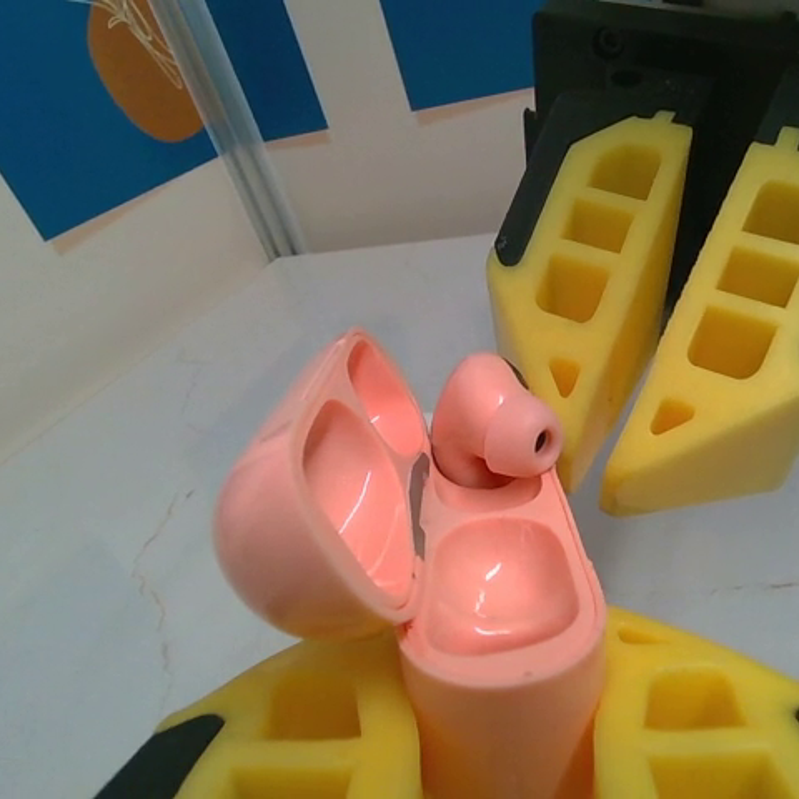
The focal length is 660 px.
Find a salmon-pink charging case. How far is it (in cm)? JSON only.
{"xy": [496, 608], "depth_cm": 6.8}
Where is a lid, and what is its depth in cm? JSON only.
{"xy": [312, 525], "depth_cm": 6.0}
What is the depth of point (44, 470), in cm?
50.1
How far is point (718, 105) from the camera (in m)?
0.126
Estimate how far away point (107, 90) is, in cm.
64.9
